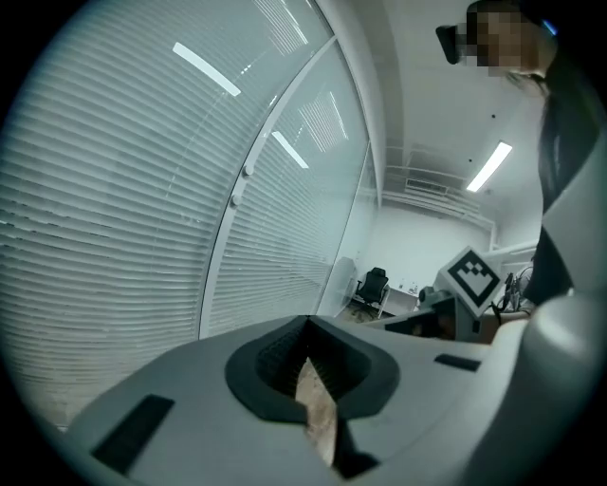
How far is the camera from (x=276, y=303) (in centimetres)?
81.7

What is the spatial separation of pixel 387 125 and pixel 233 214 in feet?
10.801

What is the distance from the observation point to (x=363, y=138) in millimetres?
1353

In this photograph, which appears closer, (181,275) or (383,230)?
(181,275)

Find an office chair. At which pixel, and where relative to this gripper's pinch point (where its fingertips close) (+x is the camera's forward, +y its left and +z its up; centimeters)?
[375, 284], offset (316.9, -173.8, -97.0)

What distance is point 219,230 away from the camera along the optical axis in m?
0.416

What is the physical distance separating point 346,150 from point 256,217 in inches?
40.37

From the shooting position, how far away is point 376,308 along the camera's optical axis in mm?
3150

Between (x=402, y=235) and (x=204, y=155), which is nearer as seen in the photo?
(x=204, y=155)

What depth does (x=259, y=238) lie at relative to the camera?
1.928ft

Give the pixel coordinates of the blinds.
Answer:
(124, 219)

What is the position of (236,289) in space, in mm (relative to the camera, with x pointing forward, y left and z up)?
(548, 284, -195)

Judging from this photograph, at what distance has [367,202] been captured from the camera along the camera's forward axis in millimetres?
2150

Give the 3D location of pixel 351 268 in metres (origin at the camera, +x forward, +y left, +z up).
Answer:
(2.355, -0.794, -0.426)

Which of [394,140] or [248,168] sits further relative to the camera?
[394,140]

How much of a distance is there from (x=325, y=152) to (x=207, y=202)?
0.772 meters

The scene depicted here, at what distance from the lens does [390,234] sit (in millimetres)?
3474

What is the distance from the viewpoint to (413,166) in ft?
8.707

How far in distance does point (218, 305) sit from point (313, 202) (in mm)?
735
